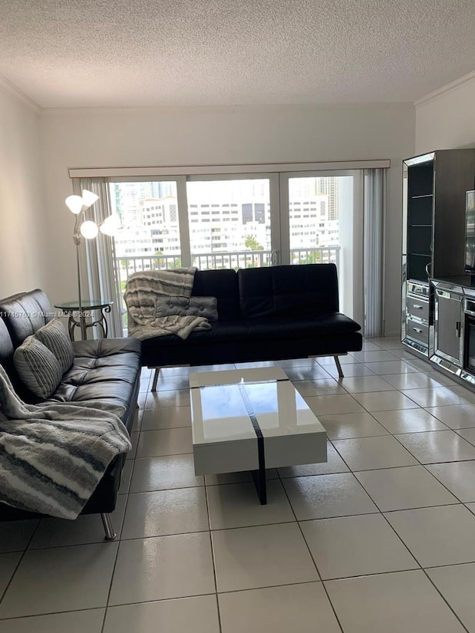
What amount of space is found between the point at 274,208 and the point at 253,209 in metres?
0.22

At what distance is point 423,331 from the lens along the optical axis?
4353mm

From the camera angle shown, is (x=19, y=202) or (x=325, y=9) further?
(x=19, y=202)

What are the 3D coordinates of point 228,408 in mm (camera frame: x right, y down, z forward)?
(-48, 485, 2596)

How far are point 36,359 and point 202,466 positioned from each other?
3.75 ft

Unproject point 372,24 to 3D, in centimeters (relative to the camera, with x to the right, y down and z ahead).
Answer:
(81, -174, 293)

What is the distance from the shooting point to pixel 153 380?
399 cm

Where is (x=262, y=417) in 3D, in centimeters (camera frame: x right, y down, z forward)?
(13, 50, 245)

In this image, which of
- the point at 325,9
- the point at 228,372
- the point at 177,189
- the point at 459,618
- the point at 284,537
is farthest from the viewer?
the point at 177,189

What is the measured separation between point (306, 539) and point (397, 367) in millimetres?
2547

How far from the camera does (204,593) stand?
5.69 ft

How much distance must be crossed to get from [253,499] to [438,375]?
233 centimetres

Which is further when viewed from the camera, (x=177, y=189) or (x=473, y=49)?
(x=177, y=189)

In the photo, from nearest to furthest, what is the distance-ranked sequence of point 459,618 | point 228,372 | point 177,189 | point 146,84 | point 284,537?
point 459,618 < point 284,537 < point 228,372 < point 146,84 < point 177,189

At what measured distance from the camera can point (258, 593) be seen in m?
1.72

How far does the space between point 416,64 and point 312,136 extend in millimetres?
1365

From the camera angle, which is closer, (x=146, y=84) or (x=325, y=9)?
(x=325, y=9)

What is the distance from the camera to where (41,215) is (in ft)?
15.2

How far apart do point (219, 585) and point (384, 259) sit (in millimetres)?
4206

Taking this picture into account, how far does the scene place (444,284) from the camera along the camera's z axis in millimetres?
3942

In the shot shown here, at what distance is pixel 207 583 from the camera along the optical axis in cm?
178

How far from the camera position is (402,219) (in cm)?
465

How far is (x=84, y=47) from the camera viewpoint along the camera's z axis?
3126mm
